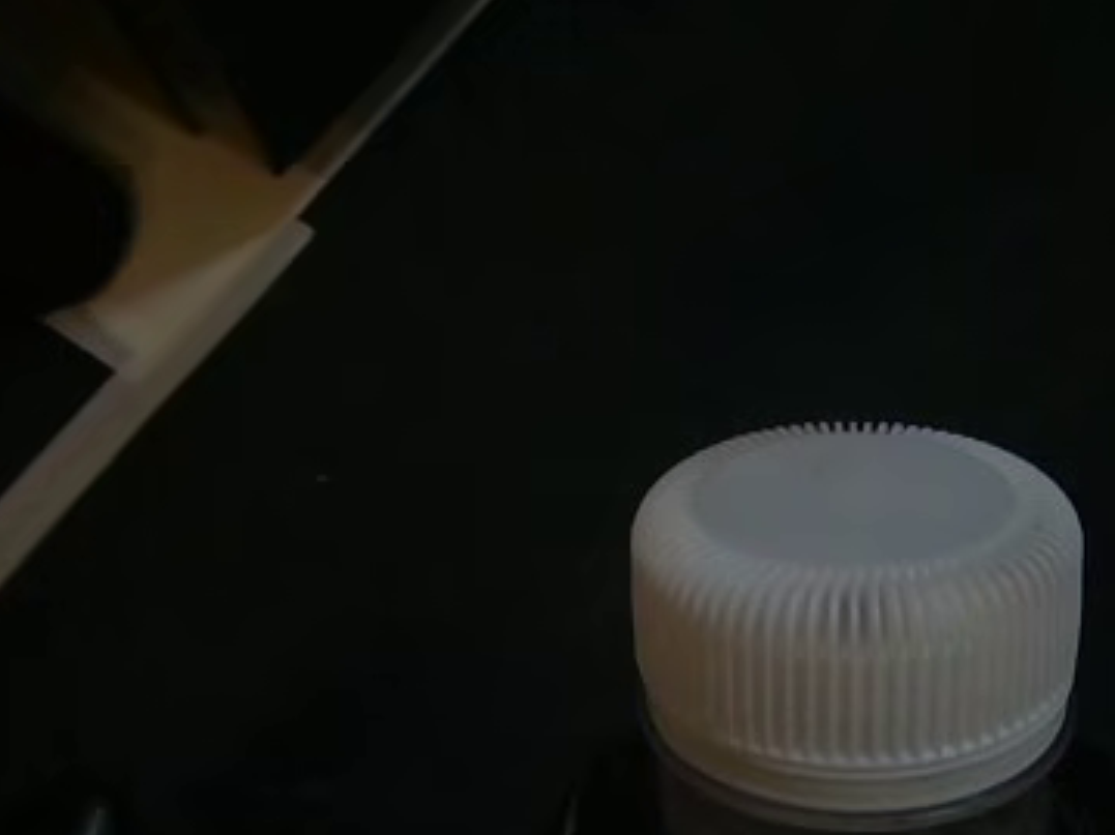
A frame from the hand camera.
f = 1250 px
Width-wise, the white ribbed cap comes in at 2.7 cm.
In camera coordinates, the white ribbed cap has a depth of 6.8 cm.
